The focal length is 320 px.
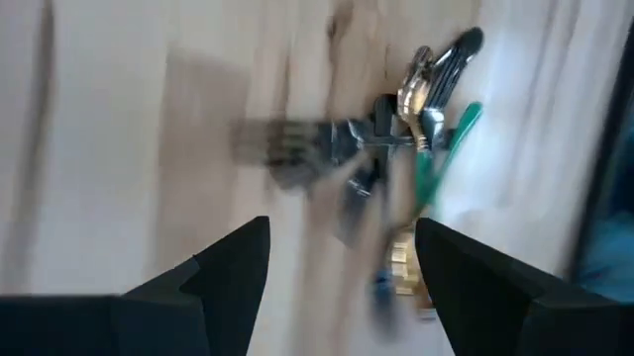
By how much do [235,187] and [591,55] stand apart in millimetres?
437

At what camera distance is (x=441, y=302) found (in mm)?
90

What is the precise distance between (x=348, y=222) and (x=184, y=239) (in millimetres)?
113

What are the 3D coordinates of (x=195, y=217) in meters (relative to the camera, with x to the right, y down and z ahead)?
(-0.067, 0.023, 0.181)

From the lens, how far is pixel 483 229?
1.088ft

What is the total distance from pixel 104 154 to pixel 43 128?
0.082 ft

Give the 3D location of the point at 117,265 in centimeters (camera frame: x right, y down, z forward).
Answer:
(-10.2, 4.6, 16.6)

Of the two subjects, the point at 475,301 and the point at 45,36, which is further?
the point at 45,36

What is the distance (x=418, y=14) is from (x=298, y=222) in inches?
6.78

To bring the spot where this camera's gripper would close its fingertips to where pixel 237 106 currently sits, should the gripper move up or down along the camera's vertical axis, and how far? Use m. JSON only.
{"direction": "up", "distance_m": 0.058}

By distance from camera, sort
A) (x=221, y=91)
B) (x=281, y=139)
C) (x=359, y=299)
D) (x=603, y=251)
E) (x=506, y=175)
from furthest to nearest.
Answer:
(x=603, y=251) → (x=506, y=175) → (x=359, y=299) → (x=281, y=139) → (x=221, y=91)

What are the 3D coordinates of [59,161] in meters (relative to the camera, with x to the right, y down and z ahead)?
(-0.116, -0.007, 0.145)

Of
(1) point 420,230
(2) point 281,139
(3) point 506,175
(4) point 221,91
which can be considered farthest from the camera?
(3) point 506,175

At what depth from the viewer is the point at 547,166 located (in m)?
0.373

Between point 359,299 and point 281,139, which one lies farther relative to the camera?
point 359,299

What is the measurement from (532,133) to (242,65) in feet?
1.044

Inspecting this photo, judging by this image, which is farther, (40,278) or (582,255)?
(582,255)

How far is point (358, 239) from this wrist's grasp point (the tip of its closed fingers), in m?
0.142

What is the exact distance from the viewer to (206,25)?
0.539ft

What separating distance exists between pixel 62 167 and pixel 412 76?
20.1cm

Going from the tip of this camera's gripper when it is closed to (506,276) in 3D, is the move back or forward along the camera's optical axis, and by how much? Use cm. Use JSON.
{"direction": "back", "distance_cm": 4.3}

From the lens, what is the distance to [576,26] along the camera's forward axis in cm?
34.2

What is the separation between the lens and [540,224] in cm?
39.3

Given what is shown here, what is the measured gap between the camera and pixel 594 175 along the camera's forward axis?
433 millimetres

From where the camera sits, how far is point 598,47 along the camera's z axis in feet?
1.235

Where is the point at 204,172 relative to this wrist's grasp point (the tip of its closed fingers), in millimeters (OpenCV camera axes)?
(-72, -21, 70)

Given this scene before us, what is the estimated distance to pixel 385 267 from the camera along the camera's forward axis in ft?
0.880
